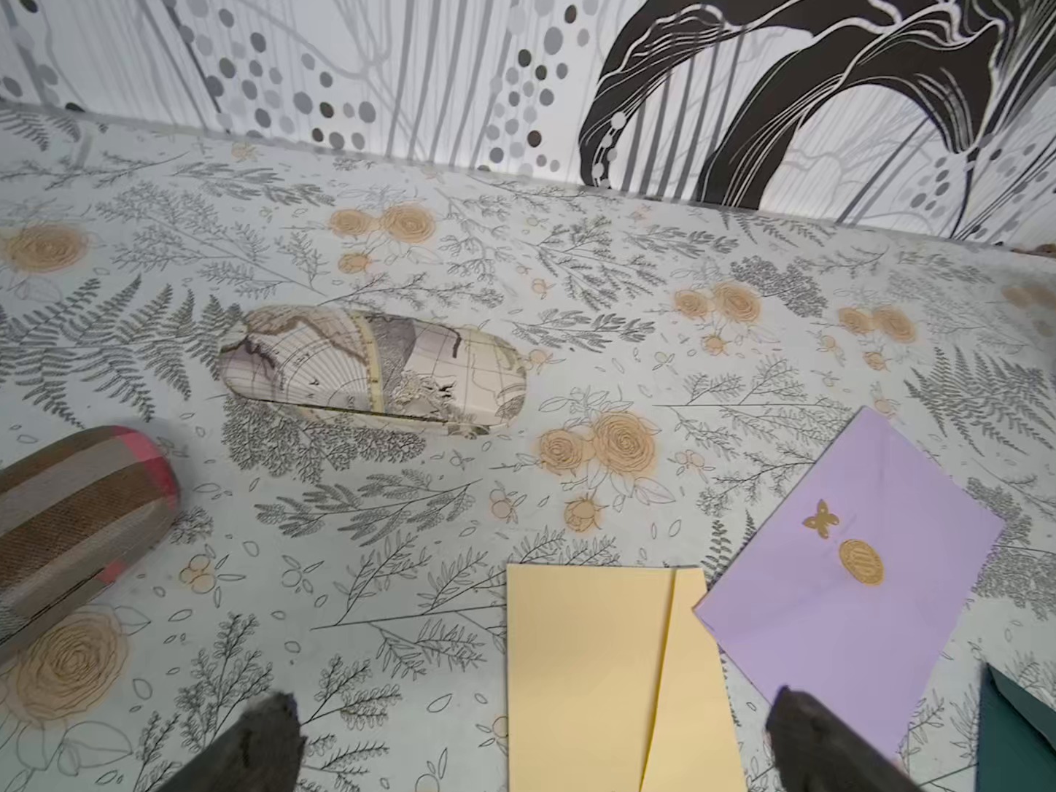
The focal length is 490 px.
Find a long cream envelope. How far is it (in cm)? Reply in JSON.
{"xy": [627, 785], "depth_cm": 21.6}
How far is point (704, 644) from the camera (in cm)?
25.3
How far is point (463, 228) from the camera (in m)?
0.373
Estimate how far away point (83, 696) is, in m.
0.196
